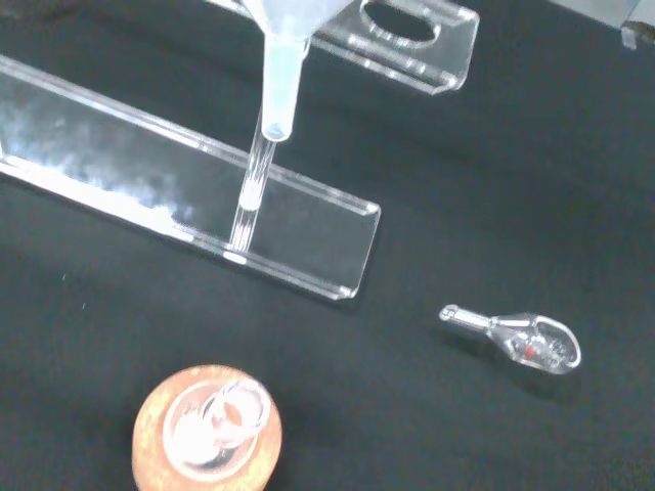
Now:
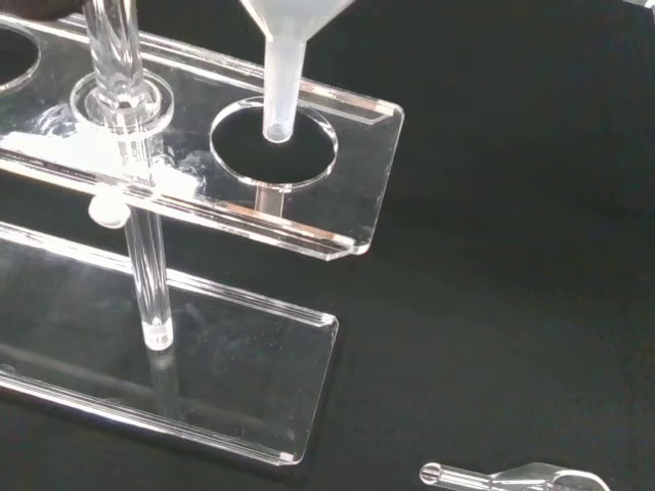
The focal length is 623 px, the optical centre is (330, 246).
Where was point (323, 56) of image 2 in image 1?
hidden
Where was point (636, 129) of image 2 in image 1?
[606, 112]
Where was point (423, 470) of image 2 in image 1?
[443, 308]
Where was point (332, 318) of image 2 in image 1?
[375, 207]
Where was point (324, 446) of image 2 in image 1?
[370, 289]
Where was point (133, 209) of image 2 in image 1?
hidden
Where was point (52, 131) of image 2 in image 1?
out of view
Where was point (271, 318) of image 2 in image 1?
[329, 202]
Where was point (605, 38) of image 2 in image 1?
[585, 44]
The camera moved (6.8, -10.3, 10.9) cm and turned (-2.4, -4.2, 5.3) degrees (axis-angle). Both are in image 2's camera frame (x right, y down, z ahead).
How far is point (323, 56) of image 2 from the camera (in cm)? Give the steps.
Same point in image 1: hidden, so can't triangulate
Estimated depth ≈ 55.7 cm
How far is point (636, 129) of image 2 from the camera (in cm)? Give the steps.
Same point in image 1: (606, 112)
Lens distortion: small
Without the rotation = (606, 112) rotated by (2.4, 4.2, -5.3) degrees = (650, 51)
Parallax in y = 51 − 129 = -78 px
Pixels from centre = 51 − 246 = -195 px
Depth = (focal length × move down − pixels from centre × move ahead) ÷ parallax = (623 × (-10.3) − (-195) × 10.9) ÷ (-78) = (-6416.9 − (-2125.5)) ÷ (-78) = -4291.4 ÷ (-78) = 55.0 cm
